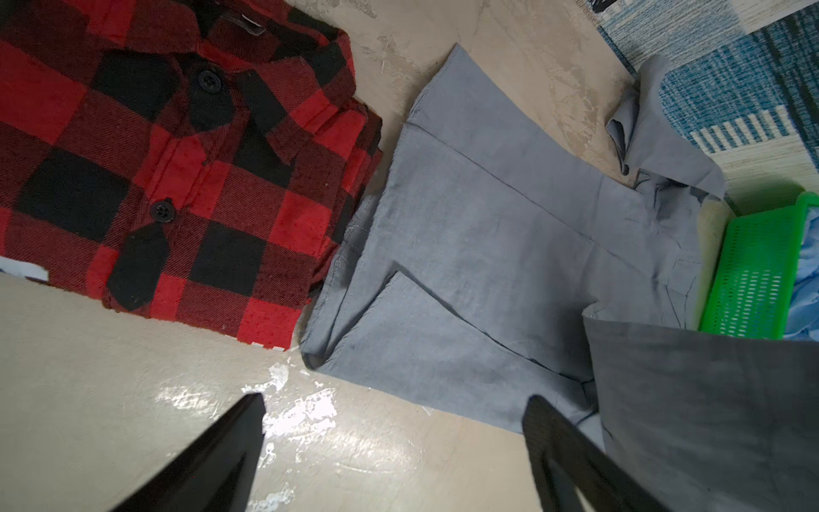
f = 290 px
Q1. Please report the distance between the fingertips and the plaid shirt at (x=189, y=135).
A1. The gap is 19.6 centimeters.

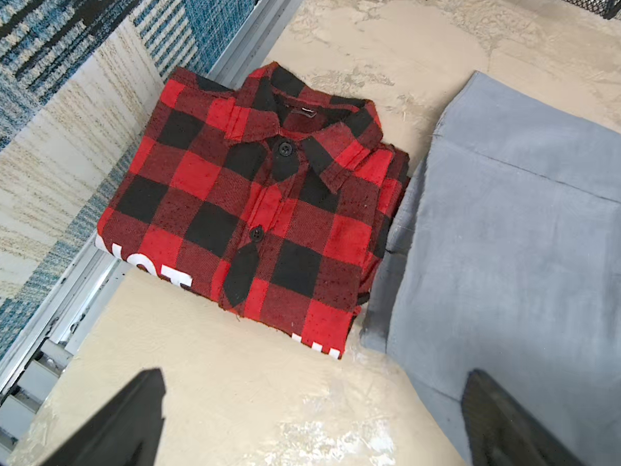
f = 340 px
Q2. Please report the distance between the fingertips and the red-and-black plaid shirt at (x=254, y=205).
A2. The gap is 23.5 centimeters.

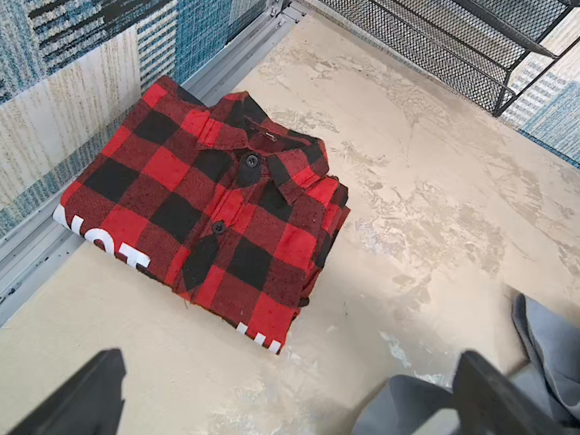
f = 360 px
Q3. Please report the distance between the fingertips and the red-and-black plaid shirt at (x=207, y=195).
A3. The gap is 29.2 centimeters.

